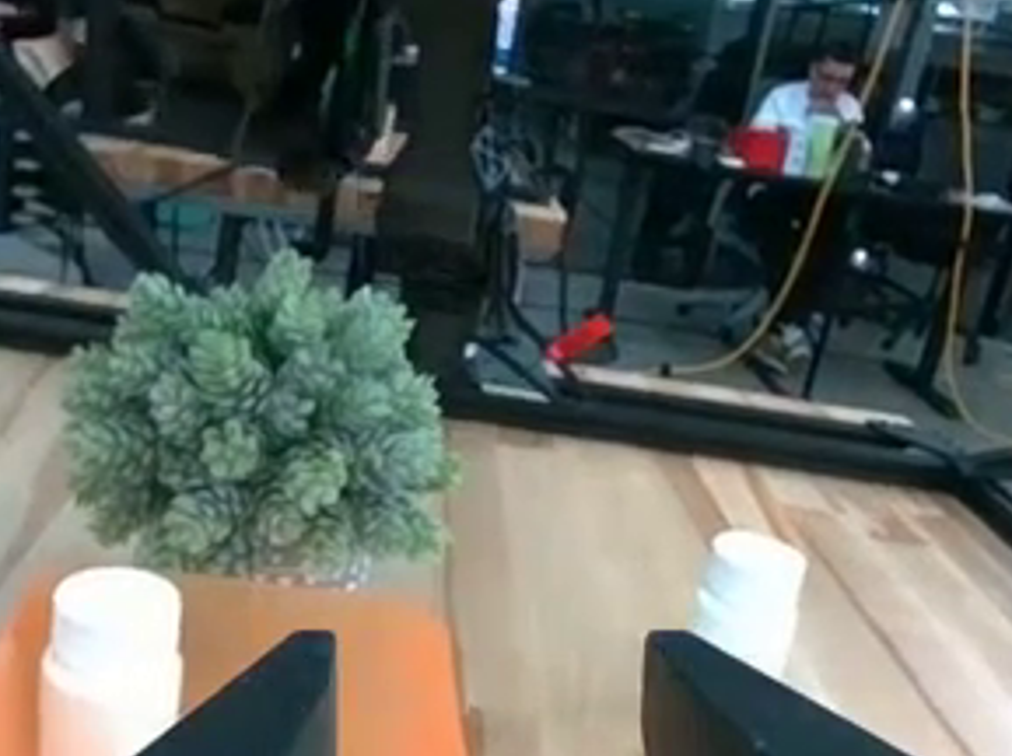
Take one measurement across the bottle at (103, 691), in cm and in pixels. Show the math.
Actual size ≈ 3.9 cm
Endpoints: (40, 691), (180, 691)
Size in pixels = 180 − 40 = 140 px
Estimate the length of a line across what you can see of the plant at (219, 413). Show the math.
Actual size ≈ 13.1 cm
Endpoints: (71, 413), (439, 413)
Size in pixels = 439 − 71 = 368 px
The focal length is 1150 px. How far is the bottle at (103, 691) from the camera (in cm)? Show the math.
Distance = focal length × actual size / size in pixels = 1150 × 3.9 / 140 = 32.0 cm
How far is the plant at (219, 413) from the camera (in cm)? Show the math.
Distance = focal length × actual size / size in pixels = 1150 × 13.1 / 368 = 40.9 cm
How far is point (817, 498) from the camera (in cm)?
72.3
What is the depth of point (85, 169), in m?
0.717
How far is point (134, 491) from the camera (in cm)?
39.8
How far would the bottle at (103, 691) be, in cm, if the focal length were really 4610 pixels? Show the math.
Distance = focal length × actual size / size in pixels = 4610 × 3.9 / 140 = 128.4 cm
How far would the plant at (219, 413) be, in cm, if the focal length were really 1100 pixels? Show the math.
Distance = focal length × actual size / size in pixels = 1100 × 13.1 / 368 = 39.2 cm
